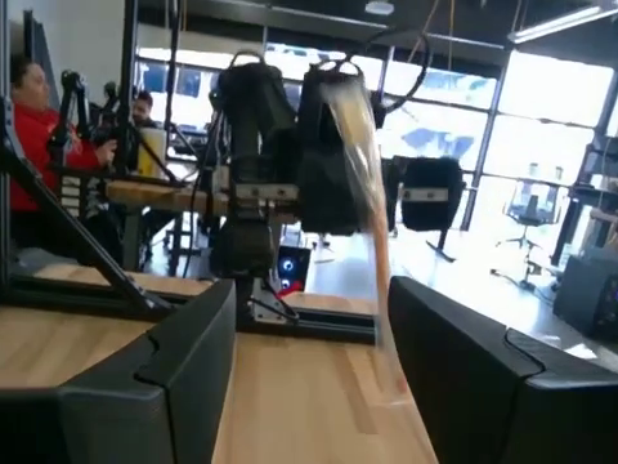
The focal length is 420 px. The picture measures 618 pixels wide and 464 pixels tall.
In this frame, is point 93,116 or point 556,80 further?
point 556,80

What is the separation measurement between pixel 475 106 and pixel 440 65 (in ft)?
1.900

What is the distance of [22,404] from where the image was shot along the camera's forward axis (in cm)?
3.3

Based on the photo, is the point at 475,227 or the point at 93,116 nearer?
the point at 93,116

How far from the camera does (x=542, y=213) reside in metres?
4.490

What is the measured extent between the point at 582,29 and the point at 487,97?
1.008 metres

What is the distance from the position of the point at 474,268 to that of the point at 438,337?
173.59 inches

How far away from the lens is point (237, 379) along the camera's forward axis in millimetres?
520

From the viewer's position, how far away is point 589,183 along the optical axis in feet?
12.506

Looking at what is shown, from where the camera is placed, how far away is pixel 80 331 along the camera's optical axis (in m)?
0.557

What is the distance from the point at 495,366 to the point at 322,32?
4.598m

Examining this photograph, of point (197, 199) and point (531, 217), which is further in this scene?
point (531, 217)

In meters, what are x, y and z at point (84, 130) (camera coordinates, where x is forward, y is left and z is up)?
(1.702, 0.953, 0.429)

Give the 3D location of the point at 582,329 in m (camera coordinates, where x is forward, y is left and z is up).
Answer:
(3.054, -1.917, -0.683)

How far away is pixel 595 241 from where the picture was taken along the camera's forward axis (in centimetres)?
361.3

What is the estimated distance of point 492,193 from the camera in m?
4.684

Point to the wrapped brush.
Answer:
(361,193)

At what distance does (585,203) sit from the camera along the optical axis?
378.1 cm
